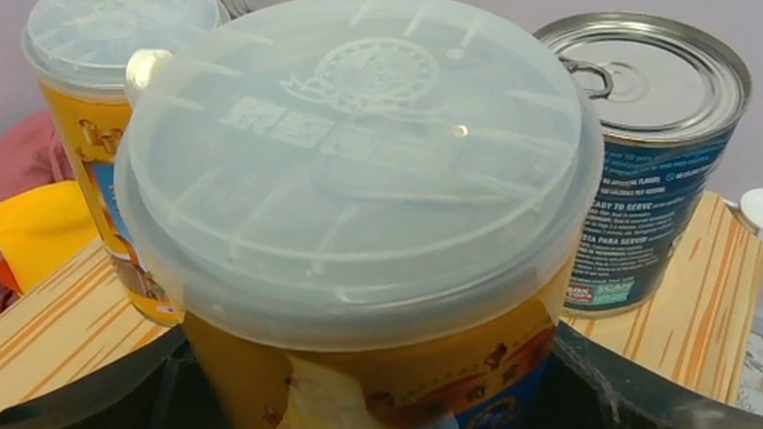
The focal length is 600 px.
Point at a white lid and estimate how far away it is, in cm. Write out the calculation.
Location: (357, 168)
Edge pixels: (117, 171), (599, 171)
Apparent span = 599 − 117 = 482 px
Physical span ≈ 6.0 cm
Depth = focal length × physical span ÷ apparent span = 600 × 6.0 ÷ 482 = 7.5 cm
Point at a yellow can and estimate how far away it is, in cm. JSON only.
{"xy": [86, 28], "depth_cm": 18.8}
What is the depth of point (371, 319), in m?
0.062
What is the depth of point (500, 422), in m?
0.090
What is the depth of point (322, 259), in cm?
6.2
